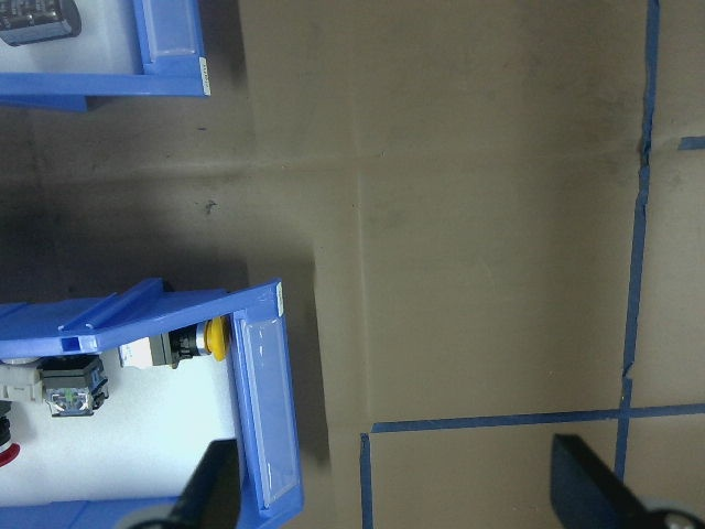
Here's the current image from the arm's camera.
Question: Okay, the spot at (x=500, y=442) versus the spot at (x=602, y=109): which one's closer to the camera? Answer in JSON.
Answer: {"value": "spot at (x=602, y=109)"}

Question: From where this photo was taken, how far away is the spot at (x=480, y=446)? [millimetres] A rough figure will do. Answer in JSON.
Answer: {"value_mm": 471}

Question: Would you say the spot at (x=350, y=254) sits under 600 mm away from the camera? Answer in JSON.
Answer: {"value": true}

Question: How far from the spot at (x=140, y=208) is the spot at (x=350, y=254)? [millimetres] A rough figure will do. Answer in JSON.
Answer: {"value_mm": 175}

Question: what depth is the spot at (x=545, y=262) at
[millimetres] A rough figure will do. Answer in JSON.
Answer: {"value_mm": 430}

Question: Could you estimate how far the spot at (x=63, y=402) is from the camera? [millimetres] A rough figure will do. Answer in JSON.
Answer: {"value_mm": 380}

Question: Now find how far the spot at (x=545, y=262) is from the spot at (x=63, y=402). [millimetres] A rough figure will do. Answer in JSON.
Answer: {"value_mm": 396}

